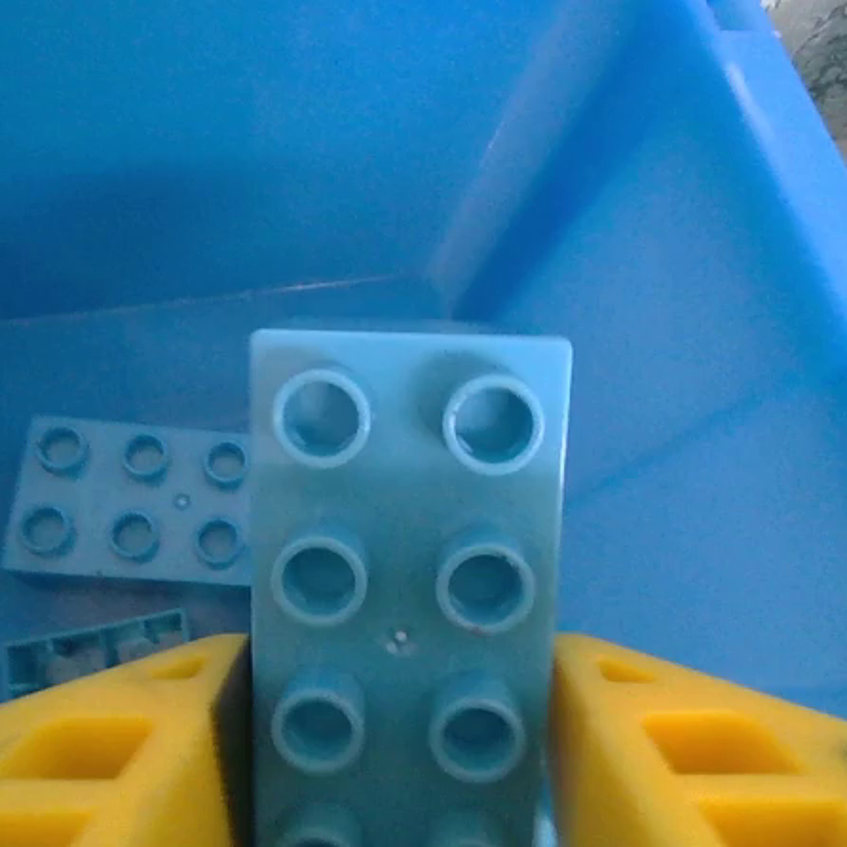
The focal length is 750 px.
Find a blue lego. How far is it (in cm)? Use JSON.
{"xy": [409, 547], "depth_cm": 7.6}
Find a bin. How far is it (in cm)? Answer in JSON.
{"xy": [760, 319], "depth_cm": 9.9}
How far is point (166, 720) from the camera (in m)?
0.068
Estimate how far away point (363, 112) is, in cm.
13.9
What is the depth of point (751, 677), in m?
0.112
